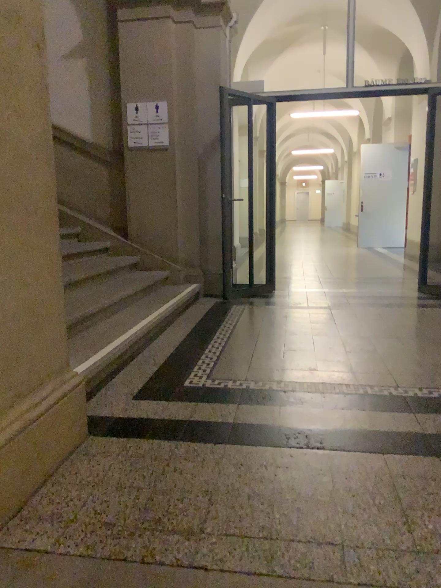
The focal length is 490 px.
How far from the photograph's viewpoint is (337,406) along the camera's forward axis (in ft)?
7.49

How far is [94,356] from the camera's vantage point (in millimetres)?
2621

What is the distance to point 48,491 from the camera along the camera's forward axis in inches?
63.5

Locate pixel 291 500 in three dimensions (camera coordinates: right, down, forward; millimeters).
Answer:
(229, 676, 1545)

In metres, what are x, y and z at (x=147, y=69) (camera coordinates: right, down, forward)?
(-0.73, -2.19, 4.88)

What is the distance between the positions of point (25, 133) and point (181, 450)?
4.19ft

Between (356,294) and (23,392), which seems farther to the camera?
(356,294)

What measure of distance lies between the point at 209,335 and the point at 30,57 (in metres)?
2.34

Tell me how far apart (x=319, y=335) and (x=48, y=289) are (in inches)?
88.1

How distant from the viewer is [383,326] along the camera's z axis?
12.2 feet

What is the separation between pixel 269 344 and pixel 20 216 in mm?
2099

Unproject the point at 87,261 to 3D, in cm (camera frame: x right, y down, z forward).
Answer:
(-118, -23, 434)

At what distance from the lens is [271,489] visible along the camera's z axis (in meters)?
1.61

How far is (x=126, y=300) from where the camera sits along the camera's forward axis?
3.99 m

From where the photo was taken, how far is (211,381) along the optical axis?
2.65 meters

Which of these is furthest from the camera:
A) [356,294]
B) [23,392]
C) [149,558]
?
[356,294]

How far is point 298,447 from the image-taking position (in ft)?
6.22

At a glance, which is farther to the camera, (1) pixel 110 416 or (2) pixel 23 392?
(1) pixel 110 416

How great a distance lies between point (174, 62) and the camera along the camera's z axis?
193 inches

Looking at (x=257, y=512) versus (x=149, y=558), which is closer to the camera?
(x=149, y=558)

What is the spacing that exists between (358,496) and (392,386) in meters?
1.08

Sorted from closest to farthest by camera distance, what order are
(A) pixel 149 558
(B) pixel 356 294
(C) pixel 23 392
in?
(A) pixel 149 558 → (C) pixel 23 392 → (B) pixel 356 294

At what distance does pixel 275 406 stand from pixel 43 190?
1.39m
